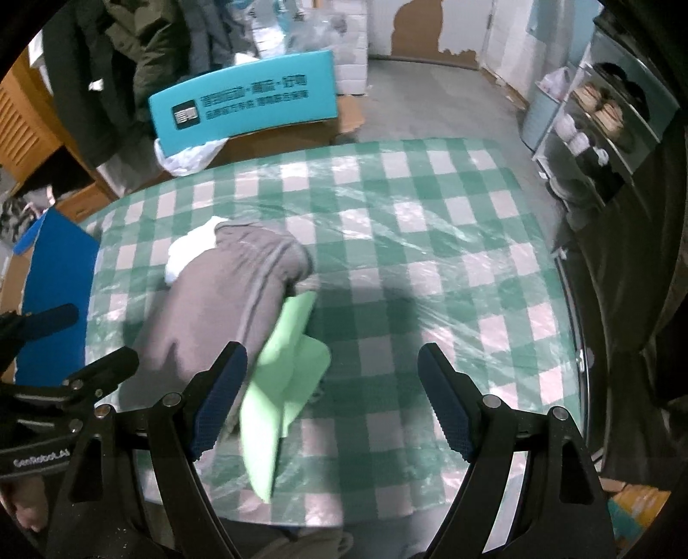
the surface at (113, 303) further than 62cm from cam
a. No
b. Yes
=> a
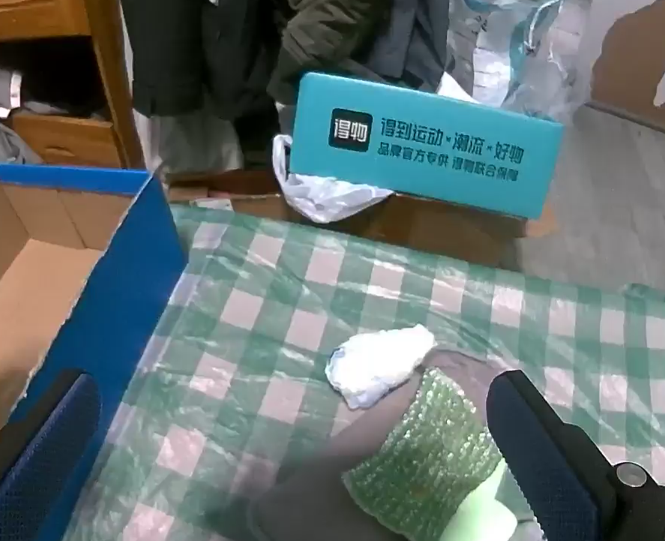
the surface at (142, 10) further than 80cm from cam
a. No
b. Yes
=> a
